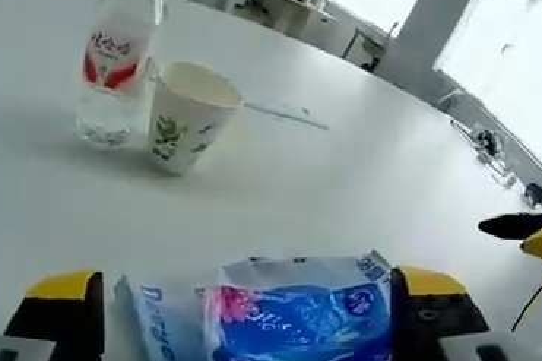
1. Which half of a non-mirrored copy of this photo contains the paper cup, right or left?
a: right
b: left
b
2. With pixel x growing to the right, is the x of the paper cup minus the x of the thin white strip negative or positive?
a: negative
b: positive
a
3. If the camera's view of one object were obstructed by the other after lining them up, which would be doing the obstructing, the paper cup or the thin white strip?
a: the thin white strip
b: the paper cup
b
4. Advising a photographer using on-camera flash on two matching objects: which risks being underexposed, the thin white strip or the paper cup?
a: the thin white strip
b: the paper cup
a
